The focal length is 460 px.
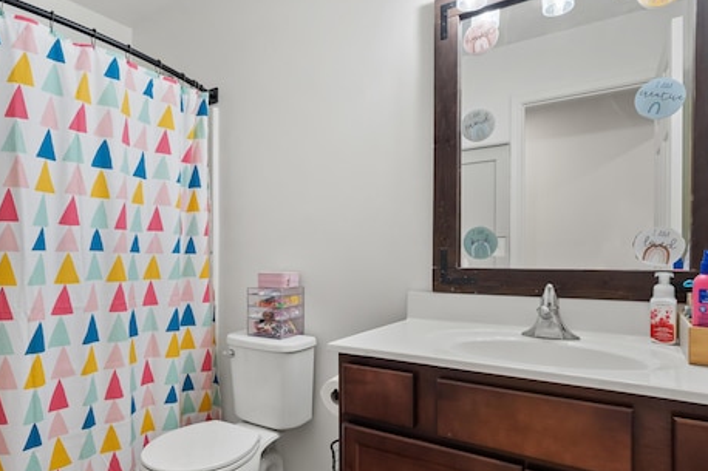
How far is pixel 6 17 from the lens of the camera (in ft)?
4.66

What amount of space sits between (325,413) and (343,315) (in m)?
0.41

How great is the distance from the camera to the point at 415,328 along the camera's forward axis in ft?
4.88

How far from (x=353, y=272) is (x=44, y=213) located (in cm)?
112

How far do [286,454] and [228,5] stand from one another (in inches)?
81.1

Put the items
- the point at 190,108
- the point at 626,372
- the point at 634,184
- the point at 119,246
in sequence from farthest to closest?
the point at 190,108, the point at 119,246, the point at 634,184, the point at 626,372

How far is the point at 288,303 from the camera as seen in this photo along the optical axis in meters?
1.87

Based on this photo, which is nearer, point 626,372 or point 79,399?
point 626,372

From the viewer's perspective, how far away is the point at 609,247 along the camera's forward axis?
142cm

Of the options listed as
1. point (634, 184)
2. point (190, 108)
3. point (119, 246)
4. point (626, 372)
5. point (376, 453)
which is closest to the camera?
point (626, 372)

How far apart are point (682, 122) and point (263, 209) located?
148cm

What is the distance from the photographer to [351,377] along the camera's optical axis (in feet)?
3.98

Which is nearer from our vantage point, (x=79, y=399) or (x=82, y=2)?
(x=79, y=399)

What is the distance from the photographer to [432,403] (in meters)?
1.10

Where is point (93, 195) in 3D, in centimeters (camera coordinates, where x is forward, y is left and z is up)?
(164, 97, 15)

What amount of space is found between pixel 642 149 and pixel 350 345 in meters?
0.99

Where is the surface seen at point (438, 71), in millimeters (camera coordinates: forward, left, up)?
(1651, -281, 560)

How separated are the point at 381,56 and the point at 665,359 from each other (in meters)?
1.32

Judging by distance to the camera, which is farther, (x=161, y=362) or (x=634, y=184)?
(x=161, y=362)

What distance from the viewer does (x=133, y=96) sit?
5.92 feet

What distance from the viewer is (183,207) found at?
2024mm

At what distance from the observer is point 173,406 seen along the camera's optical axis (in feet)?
6.24

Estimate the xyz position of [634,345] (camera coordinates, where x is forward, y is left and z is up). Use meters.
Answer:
(1.25, -0.72, -0.29)
